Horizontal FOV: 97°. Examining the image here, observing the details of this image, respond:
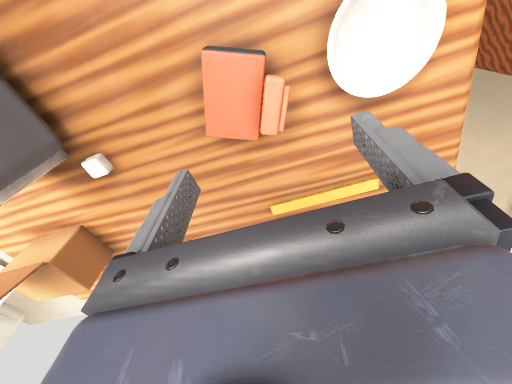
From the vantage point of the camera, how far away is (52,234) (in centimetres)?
45.0

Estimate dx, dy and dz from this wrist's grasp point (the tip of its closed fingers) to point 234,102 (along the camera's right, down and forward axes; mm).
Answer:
(-32, -80, 111)

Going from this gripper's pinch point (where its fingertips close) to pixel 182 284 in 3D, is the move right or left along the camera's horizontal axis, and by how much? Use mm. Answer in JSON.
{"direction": "left", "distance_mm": 28}

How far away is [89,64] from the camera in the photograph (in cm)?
27.3

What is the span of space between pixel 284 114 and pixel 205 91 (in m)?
0.09

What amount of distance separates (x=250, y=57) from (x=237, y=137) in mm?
91

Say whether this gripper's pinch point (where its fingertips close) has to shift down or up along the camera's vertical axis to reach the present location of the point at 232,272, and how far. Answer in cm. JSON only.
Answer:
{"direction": "down", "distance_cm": 4.5}

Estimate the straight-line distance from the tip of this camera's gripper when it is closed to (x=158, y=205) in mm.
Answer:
75

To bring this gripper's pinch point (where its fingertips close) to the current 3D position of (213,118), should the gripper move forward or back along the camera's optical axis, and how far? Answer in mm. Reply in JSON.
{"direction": "forward", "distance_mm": 123}

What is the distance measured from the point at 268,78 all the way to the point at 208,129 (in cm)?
9.7

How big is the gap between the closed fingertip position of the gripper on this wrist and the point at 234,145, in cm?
19.0

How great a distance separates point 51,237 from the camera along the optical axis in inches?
17.33

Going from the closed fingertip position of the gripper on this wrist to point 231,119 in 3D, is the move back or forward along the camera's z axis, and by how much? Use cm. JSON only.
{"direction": "forward", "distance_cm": 12.3}

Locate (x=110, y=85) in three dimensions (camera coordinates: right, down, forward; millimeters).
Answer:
(-184, -135, 287)

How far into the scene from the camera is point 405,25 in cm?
23.7

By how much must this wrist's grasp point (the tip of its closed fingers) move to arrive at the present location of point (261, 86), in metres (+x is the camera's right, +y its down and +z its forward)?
(-0.001, -0.094, 0.100)

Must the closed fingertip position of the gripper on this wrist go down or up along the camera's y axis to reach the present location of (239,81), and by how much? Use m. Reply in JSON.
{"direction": "up", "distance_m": 0.098}

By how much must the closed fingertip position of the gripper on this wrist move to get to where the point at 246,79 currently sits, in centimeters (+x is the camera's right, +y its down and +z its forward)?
(-1.8, -10.0, 9.6)

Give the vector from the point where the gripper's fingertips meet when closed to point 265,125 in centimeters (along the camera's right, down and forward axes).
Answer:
(0.3, -5.3, 10.8)

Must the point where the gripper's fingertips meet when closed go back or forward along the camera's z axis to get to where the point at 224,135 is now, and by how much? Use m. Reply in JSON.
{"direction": "forward", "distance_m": 0.136}
